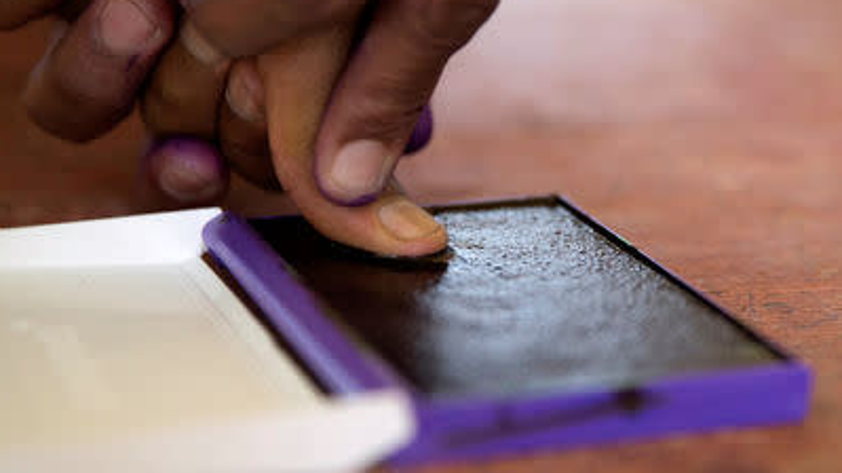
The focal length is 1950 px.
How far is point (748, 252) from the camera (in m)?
0.423
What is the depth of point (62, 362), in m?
0.336
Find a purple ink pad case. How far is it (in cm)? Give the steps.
Position in the image: (511, 332)
Endpoints: (207, 248), (807, 387)
Size in pixels = sqrt((807 - 207)**2 + (387 - 248)**2) = 616 px
Actual size ~ 10.5 cm
Distance from the camera = focal length * actual size / size in pixels = 1950 * 10.5 / 616 = 33.2 cm
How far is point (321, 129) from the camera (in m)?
0.394
